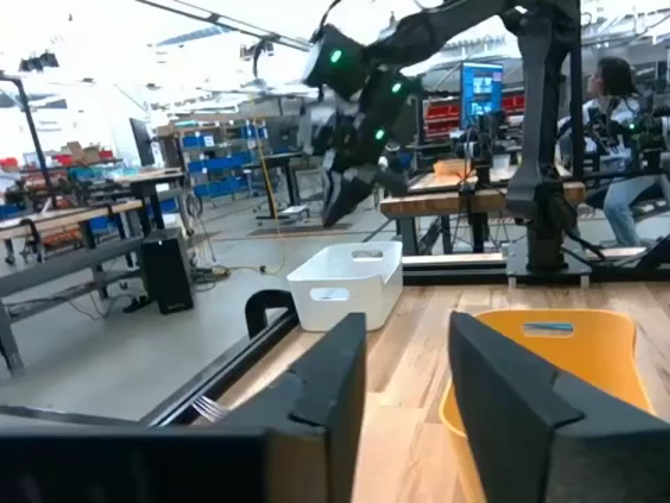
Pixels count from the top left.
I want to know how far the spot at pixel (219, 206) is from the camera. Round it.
roughly 5.8 m
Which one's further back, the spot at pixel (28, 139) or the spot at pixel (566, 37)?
the spot at pixel (28, 139)
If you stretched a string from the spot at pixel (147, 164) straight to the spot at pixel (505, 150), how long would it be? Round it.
roughly 4.0 m
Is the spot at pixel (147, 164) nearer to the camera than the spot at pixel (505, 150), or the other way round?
the spot at pixel (505, 150)
